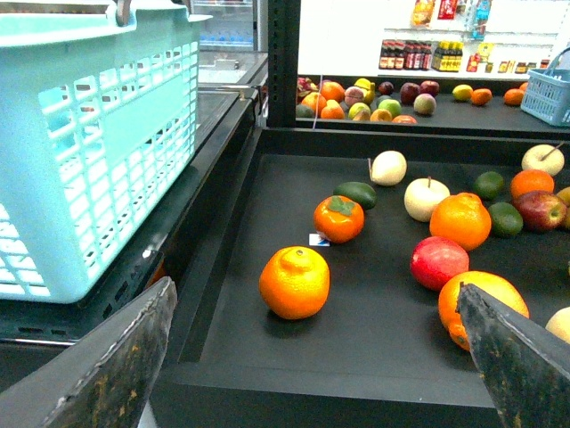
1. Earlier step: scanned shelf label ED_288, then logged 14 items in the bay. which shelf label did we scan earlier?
The shelf label scanned was ED_288.
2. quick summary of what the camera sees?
A gripper faces a black display with scattered fruit, a pale teal basket on the left, and more produce and bottles in the background.
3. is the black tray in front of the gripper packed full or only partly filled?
It's only partly filled, with a lot of bare surface showing.
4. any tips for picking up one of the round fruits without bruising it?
gentle grip around its widest part
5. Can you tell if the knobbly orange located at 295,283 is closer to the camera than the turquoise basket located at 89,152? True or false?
False.
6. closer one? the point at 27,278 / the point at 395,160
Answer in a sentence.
Measured from the camera, the closer of the point at 27,278 and the point at 395,160 is the point at 27,278.
